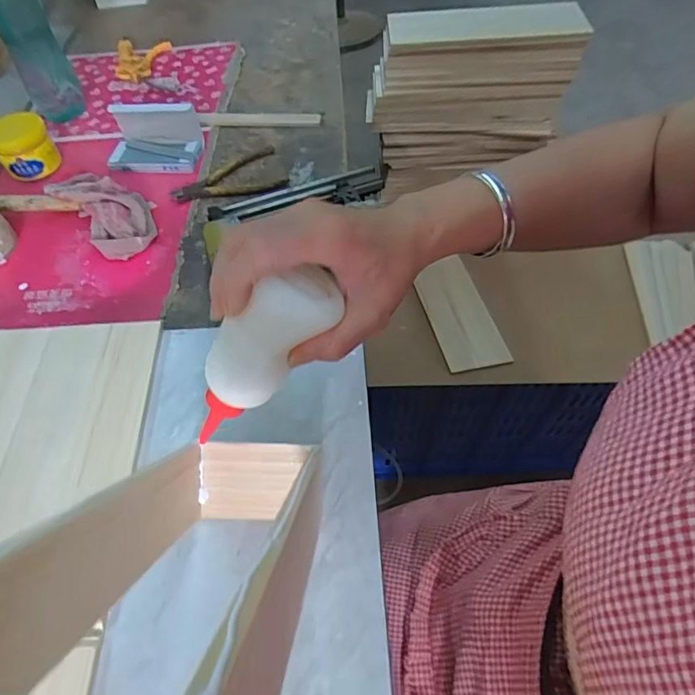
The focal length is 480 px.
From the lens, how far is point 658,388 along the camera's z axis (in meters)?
0.204

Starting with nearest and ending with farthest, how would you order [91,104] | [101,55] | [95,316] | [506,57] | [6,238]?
[95,316]
[6,238]
[506,57]
[91,104]
[101,55]

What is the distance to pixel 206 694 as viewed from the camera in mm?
93

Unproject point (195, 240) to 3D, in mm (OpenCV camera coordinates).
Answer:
(-189, -131, 576)

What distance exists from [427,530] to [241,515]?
0.176 m

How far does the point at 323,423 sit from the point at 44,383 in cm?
26.1

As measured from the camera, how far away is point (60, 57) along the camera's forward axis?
29.47 inches

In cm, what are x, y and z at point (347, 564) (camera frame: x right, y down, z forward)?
(-0.2, 15.8, 34.6)

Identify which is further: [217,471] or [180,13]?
[180,13]

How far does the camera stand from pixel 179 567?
0.341 meters

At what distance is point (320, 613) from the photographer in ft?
1.074

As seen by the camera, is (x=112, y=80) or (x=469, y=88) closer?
(x=469, y=88)

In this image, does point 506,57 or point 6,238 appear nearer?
point 6,238

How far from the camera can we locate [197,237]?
580 mm

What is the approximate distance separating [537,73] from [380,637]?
770mm

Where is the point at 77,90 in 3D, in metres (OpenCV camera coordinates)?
(-0.469, -0.444, 0.798)

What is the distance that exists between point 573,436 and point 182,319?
82.3cm

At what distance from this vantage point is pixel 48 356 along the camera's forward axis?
1.439 ft

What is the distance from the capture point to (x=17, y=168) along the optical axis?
2.121 feet

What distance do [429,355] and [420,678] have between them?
0.450m

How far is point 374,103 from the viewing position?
2.522 feet

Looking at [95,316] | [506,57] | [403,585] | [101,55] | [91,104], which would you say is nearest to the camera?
[403,585]

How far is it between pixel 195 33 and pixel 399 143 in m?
0.521
